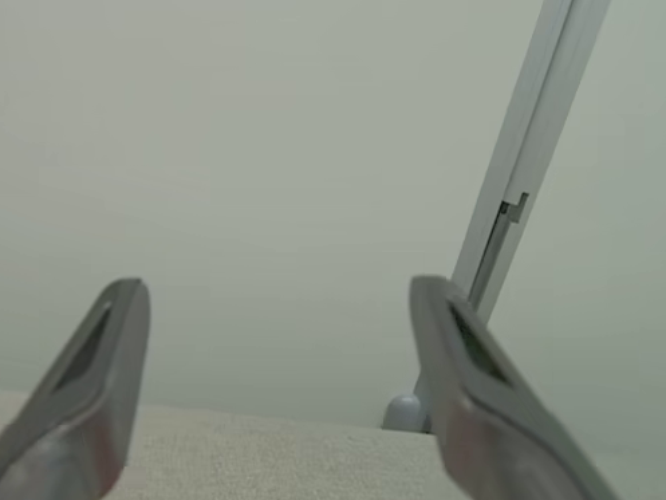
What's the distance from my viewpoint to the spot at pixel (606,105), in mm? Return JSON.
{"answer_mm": 705}
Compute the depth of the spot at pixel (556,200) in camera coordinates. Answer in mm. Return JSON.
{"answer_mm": 735}
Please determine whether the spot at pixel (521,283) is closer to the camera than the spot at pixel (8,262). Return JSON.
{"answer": false}
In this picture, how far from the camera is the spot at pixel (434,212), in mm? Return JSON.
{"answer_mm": 699}
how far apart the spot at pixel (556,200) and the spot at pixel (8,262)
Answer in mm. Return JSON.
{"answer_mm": 574}
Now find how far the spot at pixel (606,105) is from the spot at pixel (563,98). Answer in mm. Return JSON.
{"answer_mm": 51}
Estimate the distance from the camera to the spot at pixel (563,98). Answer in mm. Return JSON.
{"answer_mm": 692}
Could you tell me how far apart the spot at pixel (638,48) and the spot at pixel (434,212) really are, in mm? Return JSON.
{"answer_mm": 266}
